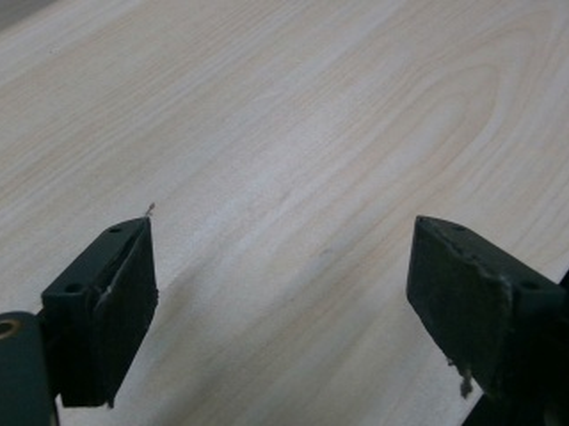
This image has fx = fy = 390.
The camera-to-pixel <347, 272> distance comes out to 12.2 cm.
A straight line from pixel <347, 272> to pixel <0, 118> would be 13.5 cm long.
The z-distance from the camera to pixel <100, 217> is 12.1 cm.
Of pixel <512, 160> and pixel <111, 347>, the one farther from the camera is pixel <512, 160>.
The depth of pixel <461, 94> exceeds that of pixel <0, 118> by 2.3 cm.
